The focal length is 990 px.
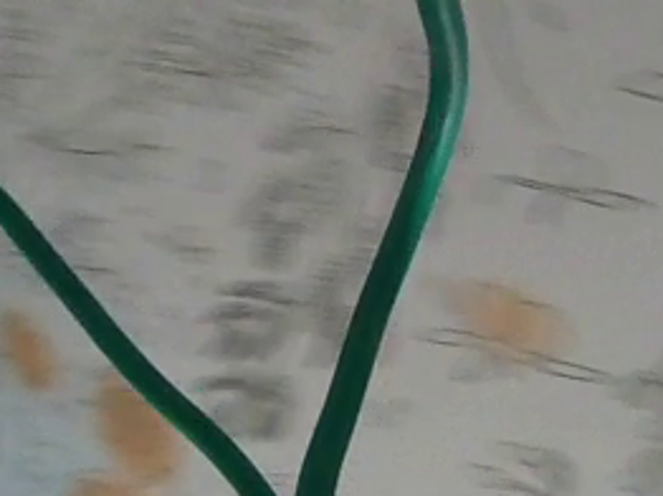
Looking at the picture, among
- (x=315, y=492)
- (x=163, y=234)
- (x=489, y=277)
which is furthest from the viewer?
(x=163, y=234)

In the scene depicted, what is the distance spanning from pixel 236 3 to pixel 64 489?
149mm

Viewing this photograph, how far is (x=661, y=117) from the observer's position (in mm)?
139

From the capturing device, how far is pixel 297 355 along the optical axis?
196mm

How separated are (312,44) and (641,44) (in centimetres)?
5.6

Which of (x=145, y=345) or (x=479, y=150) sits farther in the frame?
(x=145, y=345)

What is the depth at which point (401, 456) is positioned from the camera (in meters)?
0.19

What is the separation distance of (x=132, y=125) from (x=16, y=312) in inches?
2.88

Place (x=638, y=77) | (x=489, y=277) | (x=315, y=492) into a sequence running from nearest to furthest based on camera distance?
(x=315, y=492), (x=638, y=77), (x=489, y=277)

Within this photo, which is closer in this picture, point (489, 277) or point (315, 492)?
point (315, 492)

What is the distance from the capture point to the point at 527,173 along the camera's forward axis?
0.15 metres

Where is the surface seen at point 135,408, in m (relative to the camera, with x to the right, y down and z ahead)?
(-0.046, 0.037, 0.232)

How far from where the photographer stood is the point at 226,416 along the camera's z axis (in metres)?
0.21

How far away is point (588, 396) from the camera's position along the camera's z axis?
0.16 meters

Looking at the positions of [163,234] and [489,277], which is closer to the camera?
[489,277]

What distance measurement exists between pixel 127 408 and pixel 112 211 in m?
0.05

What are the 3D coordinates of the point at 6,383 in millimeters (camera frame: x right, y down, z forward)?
(-86, 36, 259)

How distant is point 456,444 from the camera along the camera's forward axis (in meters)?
0.18

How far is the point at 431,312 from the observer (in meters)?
0.17

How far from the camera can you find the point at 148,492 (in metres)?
0.24

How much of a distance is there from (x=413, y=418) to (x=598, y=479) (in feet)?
0.11

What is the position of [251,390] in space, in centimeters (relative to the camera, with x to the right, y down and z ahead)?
(-1.7, 2.9, 20.6)
